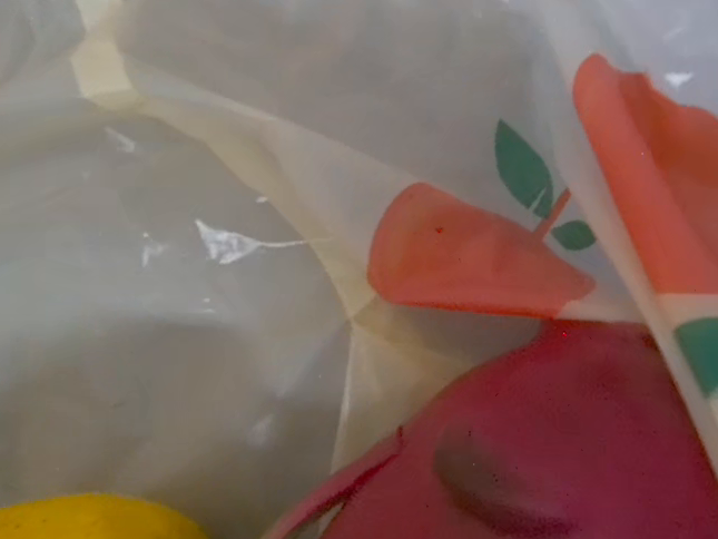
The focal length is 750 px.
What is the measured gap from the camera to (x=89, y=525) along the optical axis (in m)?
0.152

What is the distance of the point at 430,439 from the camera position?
0.126 metres

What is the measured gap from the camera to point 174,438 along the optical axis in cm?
17.7

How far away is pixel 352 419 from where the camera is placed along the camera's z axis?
0.548 feet

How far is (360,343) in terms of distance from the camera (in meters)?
0.166

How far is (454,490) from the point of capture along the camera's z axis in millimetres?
117

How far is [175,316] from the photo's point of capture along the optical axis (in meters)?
0.173

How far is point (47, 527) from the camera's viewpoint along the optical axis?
151 mm
